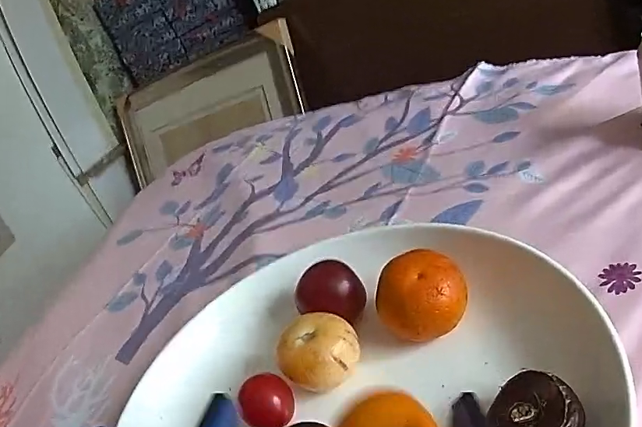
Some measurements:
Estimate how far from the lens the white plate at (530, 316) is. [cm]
22.2 centimeters
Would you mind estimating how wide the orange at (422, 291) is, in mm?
47 millimeters
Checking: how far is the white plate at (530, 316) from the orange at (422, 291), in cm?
5.5 centimeters
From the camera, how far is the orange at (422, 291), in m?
0.229 meters
